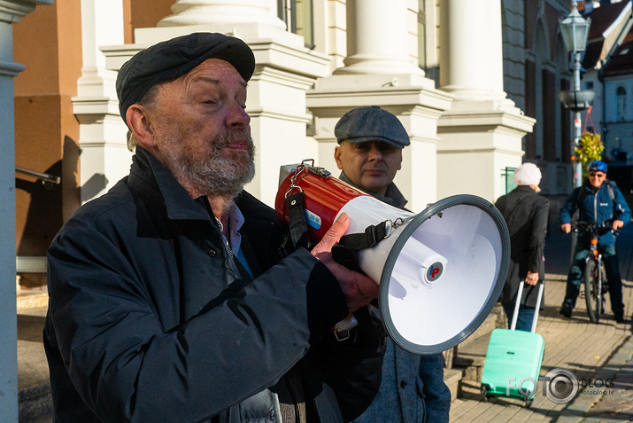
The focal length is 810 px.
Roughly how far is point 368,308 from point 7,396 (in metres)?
1.44

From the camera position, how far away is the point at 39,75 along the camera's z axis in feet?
20.8

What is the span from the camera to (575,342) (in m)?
8.25

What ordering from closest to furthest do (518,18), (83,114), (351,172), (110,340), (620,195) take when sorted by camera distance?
(110,340) < (351,172) < (83,114) < (620,195) < (518,18)

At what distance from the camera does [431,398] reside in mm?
2961

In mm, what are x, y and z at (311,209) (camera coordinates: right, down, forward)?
(-11, -4, 1705)

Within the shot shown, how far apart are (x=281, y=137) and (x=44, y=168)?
7.34ft

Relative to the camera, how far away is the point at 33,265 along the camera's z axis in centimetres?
641

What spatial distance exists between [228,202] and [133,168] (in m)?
0.24

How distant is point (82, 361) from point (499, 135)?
8.86 meters

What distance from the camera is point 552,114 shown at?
77.8 ft

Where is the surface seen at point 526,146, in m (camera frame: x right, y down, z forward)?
(5.38, -1.66, 20.81)

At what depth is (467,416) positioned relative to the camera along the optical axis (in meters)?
5.81

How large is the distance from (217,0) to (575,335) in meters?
5.52

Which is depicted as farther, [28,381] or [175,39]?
[28,381]

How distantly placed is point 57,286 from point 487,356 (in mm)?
5043

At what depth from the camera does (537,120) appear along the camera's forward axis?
72.0 ft

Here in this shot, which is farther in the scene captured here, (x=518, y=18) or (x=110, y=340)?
(x=518, y=18)

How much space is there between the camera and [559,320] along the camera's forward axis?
9.55 meters

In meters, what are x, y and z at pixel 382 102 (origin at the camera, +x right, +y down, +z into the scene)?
(0.59, -0.98, 7.29)

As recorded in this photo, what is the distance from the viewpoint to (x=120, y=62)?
17.0 ft

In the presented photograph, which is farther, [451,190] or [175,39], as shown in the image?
[451,190]

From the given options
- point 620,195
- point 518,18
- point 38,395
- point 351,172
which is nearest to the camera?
point 351,172
